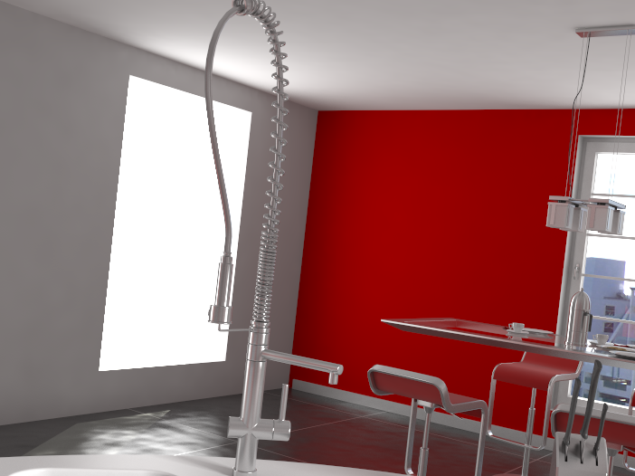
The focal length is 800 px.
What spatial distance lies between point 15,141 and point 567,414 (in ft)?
12.2

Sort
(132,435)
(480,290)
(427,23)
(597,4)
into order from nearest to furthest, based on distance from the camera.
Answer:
(597,4) < (427,23) < (132,435) < (480,290)

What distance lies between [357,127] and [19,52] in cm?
309

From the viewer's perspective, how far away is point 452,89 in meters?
5.88

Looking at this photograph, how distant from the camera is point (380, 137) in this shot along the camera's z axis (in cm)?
709

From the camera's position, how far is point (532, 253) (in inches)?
243

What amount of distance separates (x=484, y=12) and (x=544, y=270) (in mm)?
2668

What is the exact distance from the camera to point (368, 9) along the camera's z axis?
420 centimetres

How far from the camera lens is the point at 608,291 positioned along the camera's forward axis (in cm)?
592

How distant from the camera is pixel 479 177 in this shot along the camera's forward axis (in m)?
6.49

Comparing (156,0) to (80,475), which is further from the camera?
(156,0)

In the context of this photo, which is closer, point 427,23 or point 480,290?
point 427,23

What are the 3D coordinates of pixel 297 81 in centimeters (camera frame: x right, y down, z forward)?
(-16, -121, 630)

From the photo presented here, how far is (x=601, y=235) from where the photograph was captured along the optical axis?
5985mm

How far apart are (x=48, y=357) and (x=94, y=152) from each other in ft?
4.62

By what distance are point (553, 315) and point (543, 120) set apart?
1.51 metres

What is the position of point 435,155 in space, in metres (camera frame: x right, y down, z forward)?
(1.00, -0.70, 6.75)

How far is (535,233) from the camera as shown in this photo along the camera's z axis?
617 centimetres

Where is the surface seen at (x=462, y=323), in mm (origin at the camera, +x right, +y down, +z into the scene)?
(830, 489, 4540)

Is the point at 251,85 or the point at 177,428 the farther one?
the point at 251,85

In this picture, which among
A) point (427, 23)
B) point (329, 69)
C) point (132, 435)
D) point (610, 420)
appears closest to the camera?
point (610, 420)

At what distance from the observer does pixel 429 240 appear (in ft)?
22.1

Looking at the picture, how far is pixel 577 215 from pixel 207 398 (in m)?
3.67
